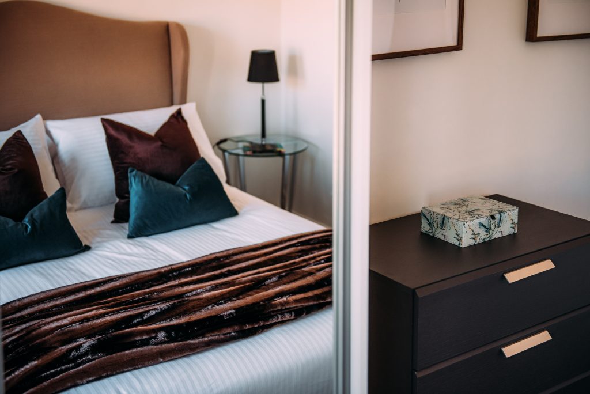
Between the floral patterned box near [469, 220] and the pillow sham near [94, 155], the object deeper in the scene is the pillow sham.
The real-world length of the pillow sham near [94, 155] comes to approximately 0.70 metres.
Measured along its longest side, the floral patterned box near [469, 220] is about 0.33 metres.
The real width of the burgundy velvet cushion near [147, 155] is roughly 0.41 metres.
